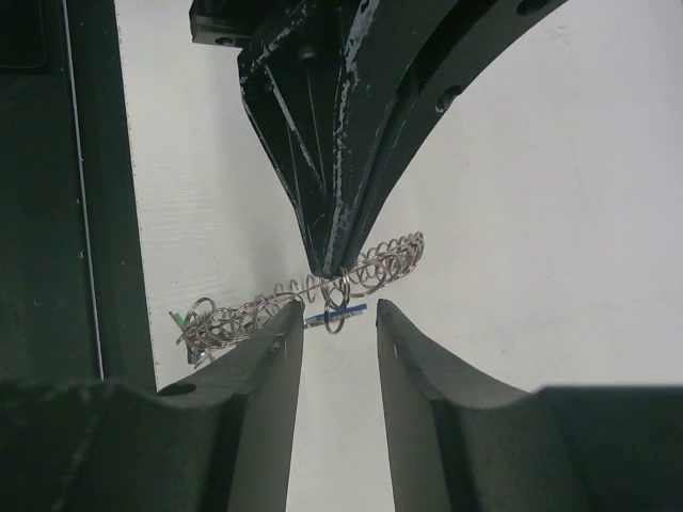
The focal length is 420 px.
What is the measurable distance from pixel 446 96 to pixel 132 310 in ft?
0.89

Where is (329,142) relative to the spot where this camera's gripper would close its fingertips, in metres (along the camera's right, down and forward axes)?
(-0.003, -0.057, -0.011)

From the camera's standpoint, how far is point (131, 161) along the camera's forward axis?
0.32 m

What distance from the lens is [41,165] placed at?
298 millimetres

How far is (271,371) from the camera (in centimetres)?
9.0

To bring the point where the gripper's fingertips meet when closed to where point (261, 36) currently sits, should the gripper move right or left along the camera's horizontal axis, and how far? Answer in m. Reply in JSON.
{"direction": "left", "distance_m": 0.024}

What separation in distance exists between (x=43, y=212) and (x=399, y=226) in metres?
0.28

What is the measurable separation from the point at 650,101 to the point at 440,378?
0.60 meters

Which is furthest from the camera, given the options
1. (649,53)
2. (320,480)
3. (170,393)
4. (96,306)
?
(649,53)

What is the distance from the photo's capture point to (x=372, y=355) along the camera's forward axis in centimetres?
35.1

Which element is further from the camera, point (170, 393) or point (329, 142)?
point (329, 142)

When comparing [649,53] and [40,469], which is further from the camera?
[649,53]

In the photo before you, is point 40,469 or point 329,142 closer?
point 40,469

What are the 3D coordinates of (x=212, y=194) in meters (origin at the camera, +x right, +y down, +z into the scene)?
(-0.104, -0.054, 0.334)

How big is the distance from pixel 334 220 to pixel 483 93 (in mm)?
361

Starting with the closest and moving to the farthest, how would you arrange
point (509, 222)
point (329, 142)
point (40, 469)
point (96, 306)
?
point (40, 469) < point (329, 142) < point (96, 306) < point (509, 222)

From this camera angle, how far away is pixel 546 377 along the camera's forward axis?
1.309 ft

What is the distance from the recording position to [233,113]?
0.35m

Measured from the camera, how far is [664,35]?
536mm

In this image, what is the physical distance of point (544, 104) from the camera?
45.5 cm

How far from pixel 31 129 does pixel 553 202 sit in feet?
1.54

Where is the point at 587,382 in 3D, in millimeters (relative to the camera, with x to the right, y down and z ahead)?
(245, 121, 412)

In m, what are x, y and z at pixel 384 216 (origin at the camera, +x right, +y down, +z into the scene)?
(0.038, -0.041, 0.375)

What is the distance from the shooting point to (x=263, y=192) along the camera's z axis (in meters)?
0.34

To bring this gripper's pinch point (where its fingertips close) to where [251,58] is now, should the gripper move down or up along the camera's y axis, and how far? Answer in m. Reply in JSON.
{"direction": "up", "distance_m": 0.087}

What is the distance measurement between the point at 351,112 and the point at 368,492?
0.31m

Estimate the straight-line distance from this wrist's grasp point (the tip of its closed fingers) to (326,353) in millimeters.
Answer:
199
